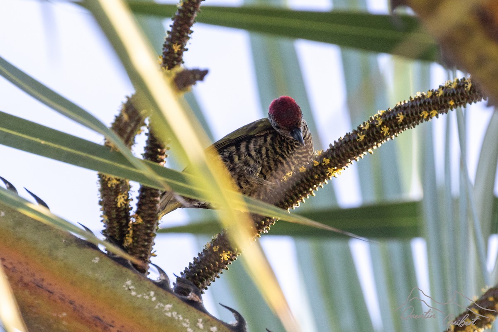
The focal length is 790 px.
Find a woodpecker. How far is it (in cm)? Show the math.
Position in the image: (259, 154)
Endpoints: (161, 215), (306, 123)
Size in the image = √((306 − 161)² + (215 − 123)²) = 172 px
Actual size ≈ 13.0 cm
Distance from the camera = focal length × actual size / size in the image = 790 × 13.0 / 172 = 59.7 cm
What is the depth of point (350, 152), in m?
0.351
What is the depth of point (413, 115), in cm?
34.5
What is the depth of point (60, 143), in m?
0.299
